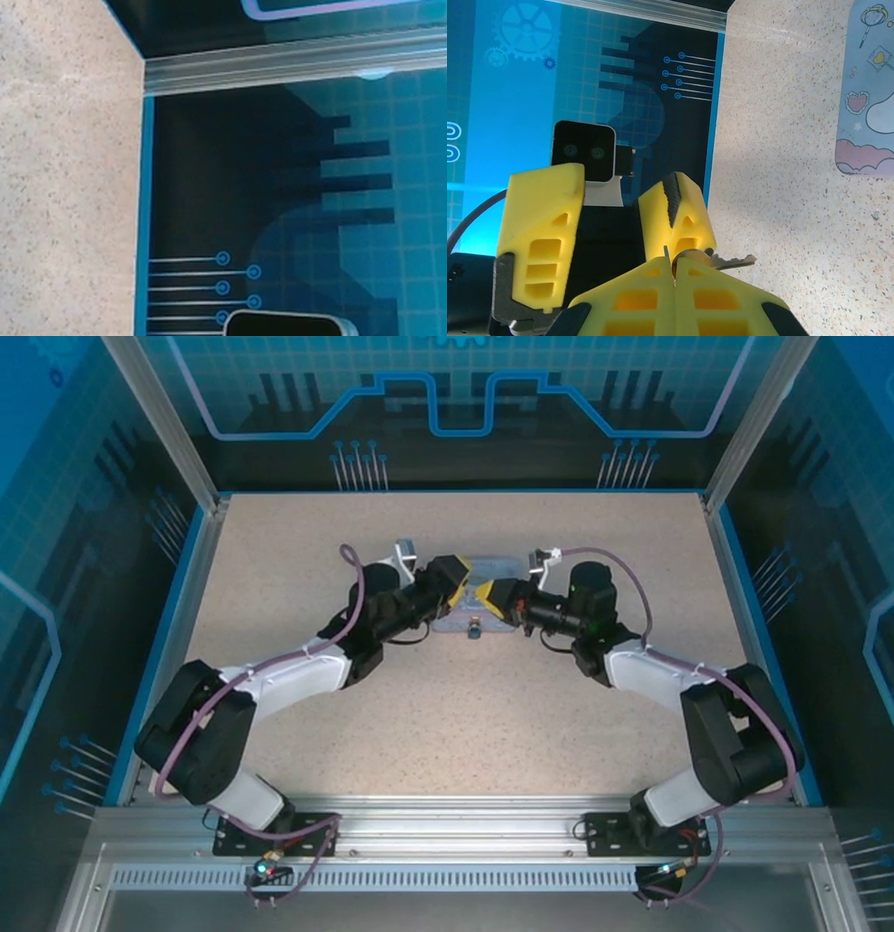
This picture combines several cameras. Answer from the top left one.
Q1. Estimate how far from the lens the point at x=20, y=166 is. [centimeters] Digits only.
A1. 45.1

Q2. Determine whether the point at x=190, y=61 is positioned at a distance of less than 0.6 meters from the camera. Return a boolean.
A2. false

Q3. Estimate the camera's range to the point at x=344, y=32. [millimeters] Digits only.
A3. 752

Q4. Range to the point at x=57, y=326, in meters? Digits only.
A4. 0.484

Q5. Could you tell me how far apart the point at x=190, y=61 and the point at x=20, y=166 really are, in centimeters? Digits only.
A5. 38.8

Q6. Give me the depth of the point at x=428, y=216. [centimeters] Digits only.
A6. 69.1

